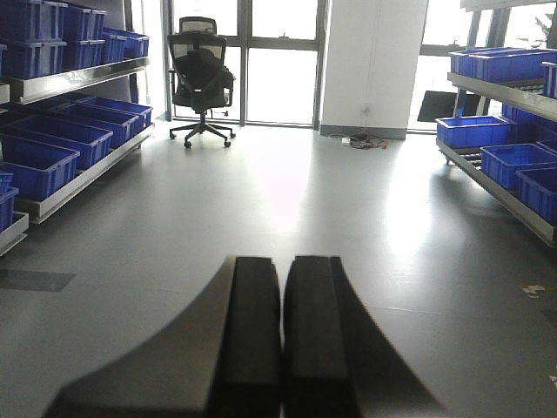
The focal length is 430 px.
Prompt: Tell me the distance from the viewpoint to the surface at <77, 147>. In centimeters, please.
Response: 238.3 cm.

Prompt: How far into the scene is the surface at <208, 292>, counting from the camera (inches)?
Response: 3.9 in.

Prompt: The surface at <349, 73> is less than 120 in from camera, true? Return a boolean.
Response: False

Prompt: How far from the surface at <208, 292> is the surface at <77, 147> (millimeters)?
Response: 2525 mm.

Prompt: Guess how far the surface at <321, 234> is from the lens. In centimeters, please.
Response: 228.9 cm.

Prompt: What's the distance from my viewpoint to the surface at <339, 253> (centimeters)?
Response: 209.9 cm.

